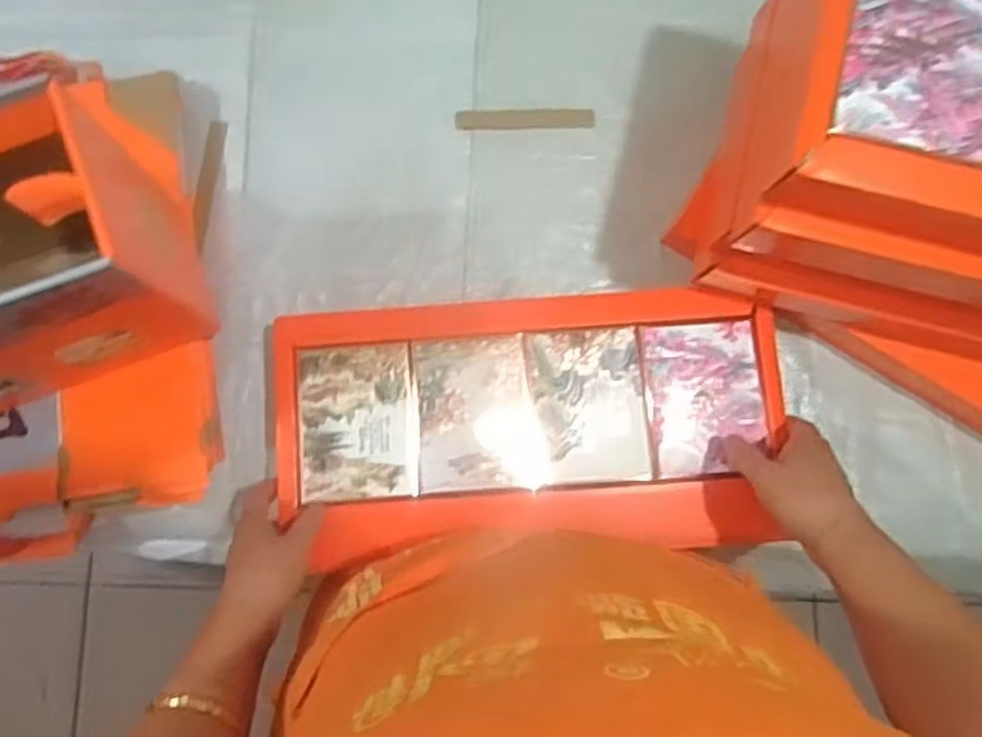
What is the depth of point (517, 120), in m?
0.757
